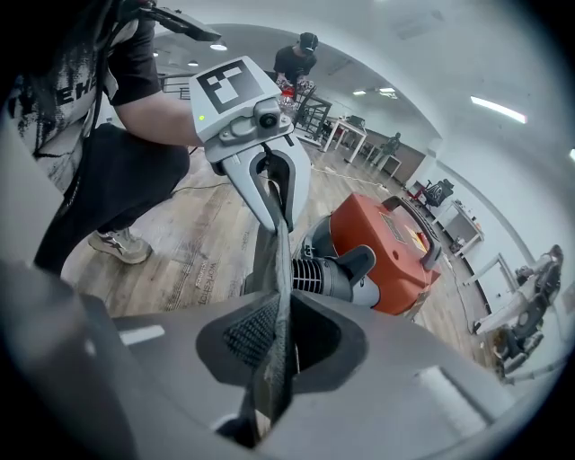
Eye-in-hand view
Please determine how far apart the inlet located at (317, 270) and the orange vacuum cleaner located at (387, 246) are.
[A] 14.6 cm
[B] 9.7 cm
-> B
Give me the range from the camera to the inlet located at (317, 270).
[A] 29.9 cm
[B] 120.1 cm
[C] 60.0 cm
[D] 14.9 cm
-> D
The orange vacuum cleaner located at (387, 246) — depth?
[A] 9.3 cm
[B] 3.6 cm
[C] 5.8 cm
[D] 15.0 cm
-> D
In terms of distance from the camera, does the spot at (223, 219) exceed the spot at (257, 201)?
[A] Yes
[B] No
-> A
which one is more distant the spot at (360, 180) or the spot at (367, 176)
[A] the spot at (367, 176)
[B] the spot at (360, 180)
-> A
Say how much deeper the spot at (404, 180) sits than the spot at (207, 234).
[A] 341.1 cm
[B] 588.3 cm
-> A
Depth of the spot at (381, 212) from the viewer?
[A] 2.2 cm
[B] 22.0 cm
[C] 10.3 cm
[D] 4.8 cm
-> B
Distance between the spot at (257, 201) and the spot at (404, 180) please
[A] 608.2 cm
[B] 322.8 cm
-> A
